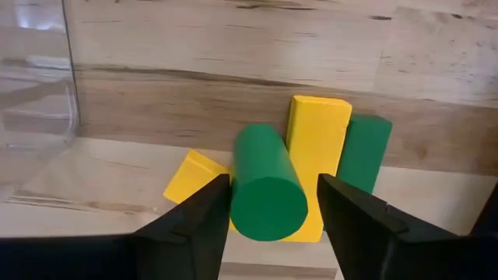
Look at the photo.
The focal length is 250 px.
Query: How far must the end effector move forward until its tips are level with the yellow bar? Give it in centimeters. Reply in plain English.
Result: Around 3 cm forward.
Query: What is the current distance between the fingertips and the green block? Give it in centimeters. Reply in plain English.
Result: approx 6 cm
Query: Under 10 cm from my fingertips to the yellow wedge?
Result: yes
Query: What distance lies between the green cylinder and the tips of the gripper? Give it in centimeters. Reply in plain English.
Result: The green cylinder is 2 cm away.
